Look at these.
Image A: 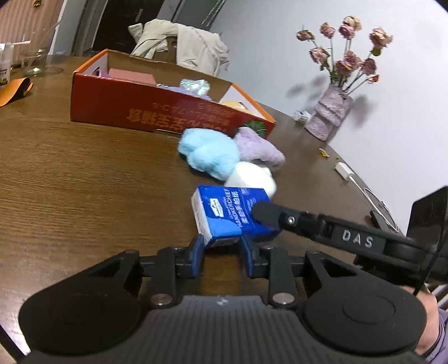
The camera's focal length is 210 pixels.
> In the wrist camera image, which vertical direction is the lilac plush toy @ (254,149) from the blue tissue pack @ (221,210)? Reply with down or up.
up
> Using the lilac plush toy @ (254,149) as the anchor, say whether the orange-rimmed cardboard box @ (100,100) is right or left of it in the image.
left
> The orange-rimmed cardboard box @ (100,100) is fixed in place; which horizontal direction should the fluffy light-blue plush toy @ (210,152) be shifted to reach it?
left
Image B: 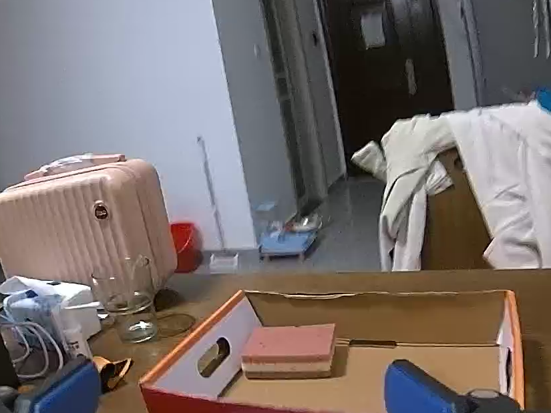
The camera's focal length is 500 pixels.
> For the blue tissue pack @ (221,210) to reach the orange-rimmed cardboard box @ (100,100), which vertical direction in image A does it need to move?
up
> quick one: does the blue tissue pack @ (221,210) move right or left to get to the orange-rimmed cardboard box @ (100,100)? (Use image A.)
left
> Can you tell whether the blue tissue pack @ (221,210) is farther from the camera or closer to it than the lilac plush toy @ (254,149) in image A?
closer
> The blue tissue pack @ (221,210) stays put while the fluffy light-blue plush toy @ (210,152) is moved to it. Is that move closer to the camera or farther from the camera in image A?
closer
